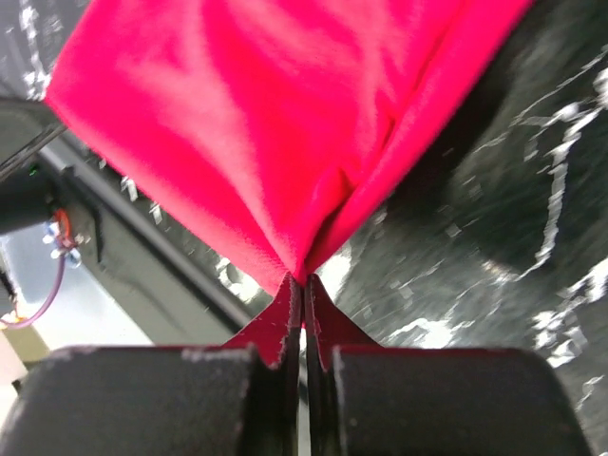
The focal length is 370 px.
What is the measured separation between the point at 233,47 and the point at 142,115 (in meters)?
0.057

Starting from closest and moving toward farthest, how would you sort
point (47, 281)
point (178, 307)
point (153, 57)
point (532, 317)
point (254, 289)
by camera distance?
point (532, 317), point (153, 57), point (254, 289), point (178, 307), point (47, 281)

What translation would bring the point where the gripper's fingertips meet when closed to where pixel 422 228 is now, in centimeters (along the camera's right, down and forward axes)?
(5.0, -2.1, 0.8)

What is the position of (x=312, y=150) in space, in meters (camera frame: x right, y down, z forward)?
(0.002, -0.032, 0.147)

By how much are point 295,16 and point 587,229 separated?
0.428 ft

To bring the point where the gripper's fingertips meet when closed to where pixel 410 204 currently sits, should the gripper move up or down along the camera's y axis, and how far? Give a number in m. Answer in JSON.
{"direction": "up", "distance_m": 0.031}

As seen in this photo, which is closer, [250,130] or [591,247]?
[591,247]

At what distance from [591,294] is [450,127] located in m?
0.076

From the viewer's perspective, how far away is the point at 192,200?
0.164 metres

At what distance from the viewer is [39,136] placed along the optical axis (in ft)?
0.639

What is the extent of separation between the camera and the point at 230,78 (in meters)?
0.158

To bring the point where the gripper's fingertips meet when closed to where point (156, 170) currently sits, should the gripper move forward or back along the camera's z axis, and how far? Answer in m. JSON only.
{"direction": "forward", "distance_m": 0.022}

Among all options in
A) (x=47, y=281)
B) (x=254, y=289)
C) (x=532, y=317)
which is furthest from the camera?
(x=47, y=281)

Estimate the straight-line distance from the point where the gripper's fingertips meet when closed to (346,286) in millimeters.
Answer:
52

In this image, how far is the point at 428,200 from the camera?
151mm

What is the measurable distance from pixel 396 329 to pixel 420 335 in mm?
12

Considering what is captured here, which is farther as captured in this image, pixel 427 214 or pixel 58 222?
pixel 58 222

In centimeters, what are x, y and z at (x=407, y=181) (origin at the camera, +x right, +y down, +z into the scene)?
(4.1, -2.1, 15.4)

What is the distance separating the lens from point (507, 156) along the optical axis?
12.7 centimetres

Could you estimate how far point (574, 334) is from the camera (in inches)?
5.30

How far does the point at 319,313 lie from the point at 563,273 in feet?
0.303

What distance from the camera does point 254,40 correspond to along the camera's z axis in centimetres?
15.5

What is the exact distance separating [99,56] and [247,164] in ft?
0.349

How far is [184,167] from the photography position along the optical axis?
0.168m

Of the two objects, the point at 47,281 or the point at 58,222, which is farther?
the point at 47,281

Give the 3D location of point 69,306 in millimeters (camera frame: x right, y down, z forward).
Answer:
(-353, 110, 546)

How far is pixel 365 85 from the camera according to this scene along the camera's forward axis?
0.454ft
